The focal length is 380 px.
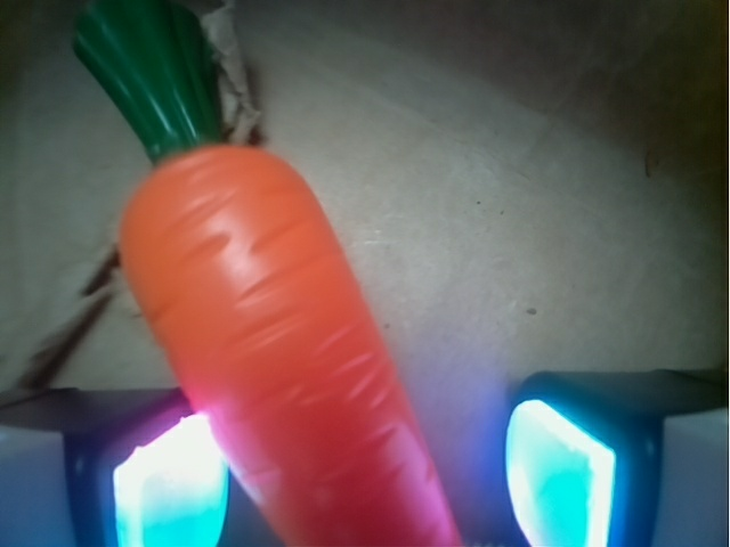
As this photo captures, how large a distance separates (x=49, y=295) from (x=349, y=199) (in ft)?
0.24

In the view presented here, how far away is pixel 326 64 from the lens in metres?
0.09

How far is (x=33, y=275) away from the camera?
8.4 centimetres

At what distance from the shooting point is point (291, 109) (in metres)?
0.09

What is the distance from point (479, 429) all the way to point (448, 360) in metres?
0.02

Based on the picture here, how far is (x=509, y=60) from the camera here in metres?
0.09

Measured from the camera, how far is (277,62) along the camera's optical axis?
0.09 m

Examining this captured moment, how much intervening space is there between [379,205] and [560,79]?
54mm

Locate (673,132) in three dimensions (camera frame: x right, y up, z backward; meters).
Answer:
(0.082, 0.037, -0.086)

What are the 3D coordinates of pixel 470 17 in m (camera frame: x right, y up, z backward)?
(0.030, 0.063, -0.087)

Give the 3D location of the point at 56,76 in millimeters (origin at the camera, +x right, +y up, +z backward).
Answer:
(-74, 51, -87)

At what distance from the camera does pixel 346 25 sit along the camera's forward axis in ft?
0.29

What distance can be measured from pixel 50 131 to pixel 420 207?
9.2 cm

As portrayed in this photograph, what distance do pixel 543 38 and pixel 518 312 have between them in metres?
0.07

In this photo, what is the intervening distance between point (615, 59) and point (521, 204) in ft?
0.15

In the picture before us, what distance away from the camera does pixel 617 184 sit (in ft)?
0.28

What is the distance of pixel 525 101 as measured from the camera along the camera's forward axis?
87mm

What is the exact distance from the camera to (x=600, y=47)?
0.285 ft
